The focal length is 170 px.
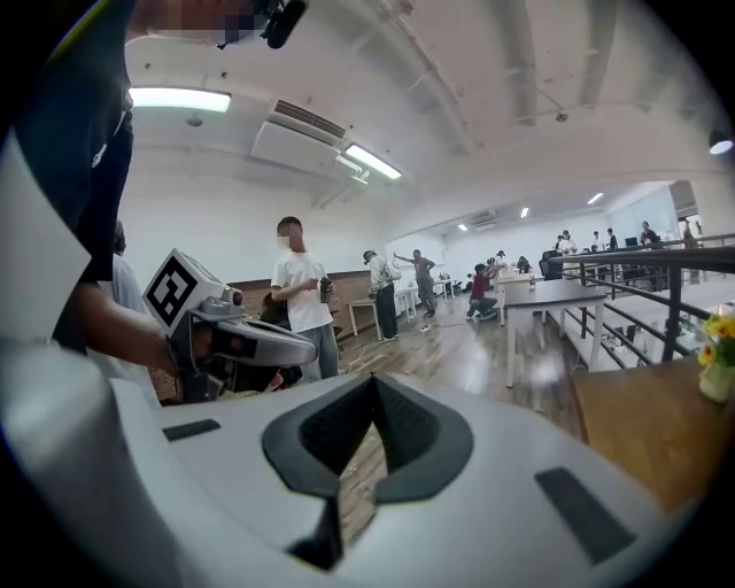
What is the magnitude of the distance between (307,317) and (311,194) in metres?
2.829

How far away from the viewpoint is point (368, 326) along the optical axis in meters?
4.050

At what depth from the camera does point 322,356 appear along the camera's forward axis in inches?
54.56

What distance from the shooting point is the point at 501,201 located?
8.575 ft

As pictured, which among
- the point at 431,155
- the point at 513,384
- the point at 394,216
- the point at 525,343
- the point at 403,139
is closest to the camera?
the point at 513,384

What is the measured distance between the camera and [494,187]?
2627 mm

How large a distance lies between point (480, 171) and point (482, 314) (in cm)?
285.7

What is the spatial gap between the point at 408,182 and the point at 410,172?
24.6 centimetres

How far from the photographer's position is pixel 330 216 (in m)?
3.367

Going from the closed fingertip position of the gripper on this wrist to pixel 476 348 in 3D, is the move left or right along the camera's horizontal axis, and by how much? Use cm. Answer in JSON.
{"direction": "right", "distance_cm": 136.2}

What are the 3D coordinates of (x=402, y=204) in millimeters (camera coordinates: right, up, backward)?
(721, 2048, -3941)

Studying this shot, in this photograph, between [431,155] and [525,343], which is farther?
[431,155]

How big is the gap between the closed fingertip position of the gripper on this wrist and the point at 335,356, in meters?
1.500

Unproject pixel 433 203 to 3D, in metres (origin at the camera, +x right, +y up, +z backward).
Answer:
(1.331, 1.874, -3.468)

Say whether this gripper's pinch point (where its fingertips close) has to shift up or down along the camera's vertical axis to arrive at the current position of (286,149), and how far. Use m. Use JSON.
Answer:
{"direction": "up", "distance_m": 1.683}

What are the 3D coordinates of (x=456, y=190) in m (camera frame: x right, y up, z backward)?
(1.733, 2.056, -3.106)

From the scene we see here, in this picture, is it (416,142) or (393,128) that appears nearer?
(393,128)

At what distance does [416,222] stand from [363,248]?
1378mm

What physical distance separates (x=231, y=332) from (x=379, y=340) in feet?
10.311

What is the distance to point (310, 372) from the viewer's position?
4.079 ft

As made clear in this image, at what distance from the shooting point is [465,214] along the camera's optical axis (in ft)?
10.184

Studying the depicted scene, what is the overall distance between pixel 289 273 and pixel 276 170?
2258 millimetres

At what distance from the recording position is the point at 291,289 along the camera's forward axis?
116.0 cm

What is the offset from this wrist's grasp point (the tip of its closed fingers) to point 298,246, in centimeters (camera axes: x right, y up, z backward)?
(-60.9, 40.6, -123.5)

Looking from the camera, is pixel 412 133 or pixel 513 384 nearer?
pixel 513 384

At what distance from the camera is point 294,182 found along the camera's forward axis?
8.806 feet

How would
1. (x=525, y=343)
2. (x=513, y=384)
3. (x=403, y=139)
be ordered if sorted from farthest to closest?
(x=403, y=139) → (x=525, y=343) → (x=513, y=384)
